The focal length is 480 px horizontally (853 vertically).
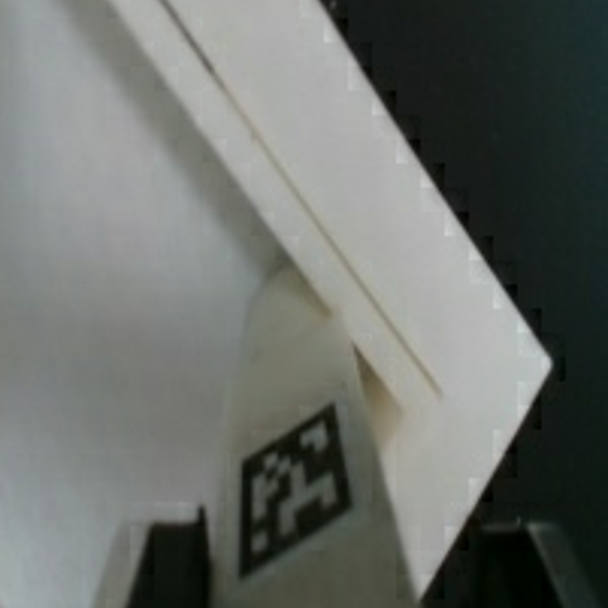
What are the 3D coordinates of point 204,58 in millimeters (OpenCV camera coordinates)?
(-22, -30, 104)

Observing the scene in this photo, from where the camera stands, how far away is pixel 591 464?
0.166 meters

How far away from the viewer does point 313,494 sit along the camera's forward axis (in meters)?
0.074

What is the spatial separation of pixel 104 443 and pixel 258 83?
8.9 cm

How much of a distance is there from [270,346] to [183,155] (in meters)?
0.047

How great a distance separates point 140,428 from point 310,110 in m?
0.084

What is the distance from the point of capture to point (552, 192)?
0.475 feet

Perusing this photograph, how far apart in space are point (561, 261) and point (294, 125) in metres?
0.094

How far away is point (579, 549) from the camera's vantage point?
0.568 ft

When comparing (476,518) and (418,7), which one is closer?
(418,7)

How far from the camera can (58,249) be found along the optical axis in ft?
0.457

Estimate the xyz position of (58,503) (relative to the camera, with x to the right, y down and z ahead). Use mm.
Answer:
(-80, 37, 157)

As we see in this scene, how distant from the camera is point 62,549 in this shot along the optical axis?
0.161 meters

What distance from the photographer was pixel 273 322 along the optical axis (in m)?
0.125

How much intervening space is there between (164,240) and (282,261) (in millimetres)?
35

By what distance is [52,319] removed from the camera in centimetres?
14.4

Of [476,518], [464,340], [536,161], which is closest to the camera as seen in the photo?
[464,340]

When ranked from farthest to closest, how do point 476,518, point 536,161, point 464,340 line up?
point 476,518 → point 536,161 → point 464,340

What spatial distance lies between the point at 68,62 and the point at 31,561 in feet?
0.313

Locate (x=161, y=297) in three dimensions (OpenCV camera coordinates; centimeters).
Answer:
(-4.3, -0.1, 14.3)

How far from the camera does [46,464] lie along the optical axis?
0.154m

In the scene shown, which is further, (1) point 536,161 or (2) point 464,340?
(1) point 536,161

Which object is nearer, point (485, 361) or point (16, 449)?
point (485, 361)
